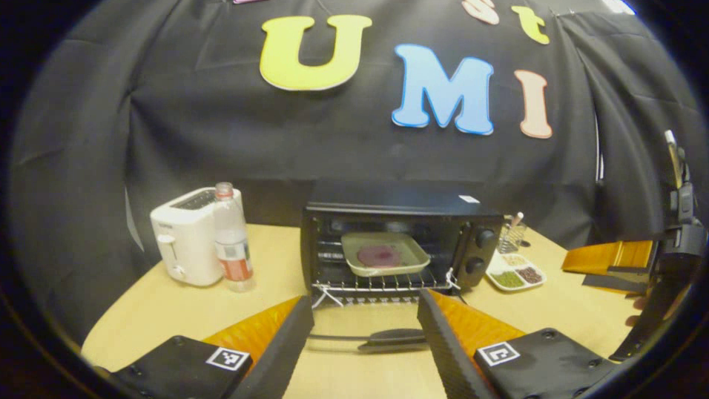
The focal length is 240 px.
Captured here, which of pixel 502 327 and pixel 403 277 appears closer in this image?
pixel 502 327

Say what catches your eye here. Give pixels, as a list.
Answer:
- electric oven (403,235)

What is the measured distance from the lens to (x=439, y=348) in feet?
0.29

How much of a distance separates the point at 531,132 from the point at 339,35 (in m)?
0.78

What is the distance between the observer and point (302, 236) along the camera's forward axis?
377mm

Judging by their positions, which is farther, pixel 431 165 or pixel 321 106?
pixel 431 165

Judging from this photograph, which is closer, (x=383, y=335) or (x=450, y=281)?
(x=383, y=335)

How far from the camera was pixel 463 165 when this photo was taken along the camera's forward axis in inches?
27.43

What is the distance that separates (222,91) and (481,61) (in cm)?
86.8

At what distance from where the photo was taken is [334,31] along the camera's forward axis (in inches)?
22.50

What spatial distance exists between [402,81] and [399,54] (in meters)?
0.11

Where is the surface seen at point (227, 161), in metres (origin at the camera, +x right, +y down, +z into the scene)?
(-0.389, -0.129, 0.642)

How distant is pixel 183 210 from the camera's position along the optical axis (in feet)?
1.24

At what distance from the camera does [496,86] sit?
2.088 ft

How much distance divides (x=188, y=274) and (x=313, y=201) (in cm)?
32.1

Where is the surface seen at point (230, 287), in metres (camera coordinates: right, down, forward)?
(-0.250, 0.203, 0.402)

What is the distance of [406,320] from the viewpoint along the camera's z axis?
0.37 meters

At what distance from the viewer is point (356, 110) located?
0.64 meters
